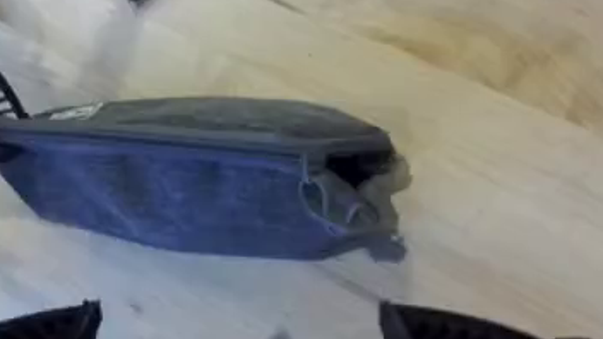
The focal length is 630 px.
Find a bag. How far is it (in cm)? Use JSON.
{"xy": [201, 175], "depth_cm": 30.4}
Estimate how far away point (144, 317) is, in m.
0.391
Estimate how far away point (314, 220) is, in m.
0.303
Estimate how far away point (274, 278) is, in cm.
37.0
